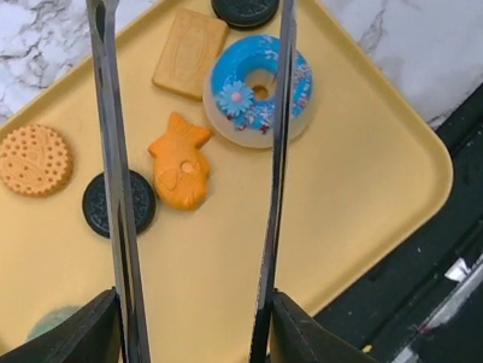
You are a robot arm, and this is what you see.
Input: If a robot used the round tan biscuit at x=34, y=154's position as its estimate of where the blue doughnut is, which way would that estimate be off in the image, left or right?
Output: left
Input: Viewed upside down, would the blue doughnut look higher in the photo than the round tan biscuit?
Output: no
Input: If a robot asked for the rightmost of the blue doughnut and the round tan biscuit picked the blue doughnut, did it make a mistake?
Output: no
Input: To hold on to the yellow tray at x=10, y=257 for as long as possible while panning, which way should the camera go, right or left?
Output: left
